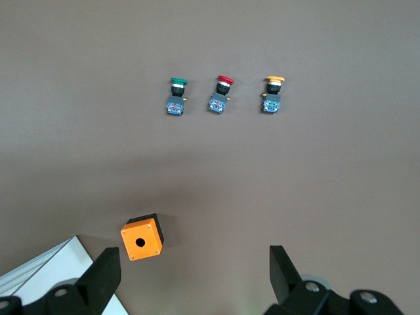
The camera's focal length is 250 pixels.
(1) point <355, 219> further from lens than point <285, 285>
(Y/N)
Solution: Y
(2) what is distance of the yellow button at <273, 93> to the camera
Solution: 56.6 centimeters
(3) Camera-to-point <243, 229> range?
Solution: 63.7 centimeters
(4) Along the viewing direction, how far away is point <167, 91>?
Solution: 57.8 centimeters
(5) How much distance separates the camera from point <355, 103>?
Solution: 58.5 centimeters
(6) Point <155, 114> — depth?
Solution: 58.7 centimeters
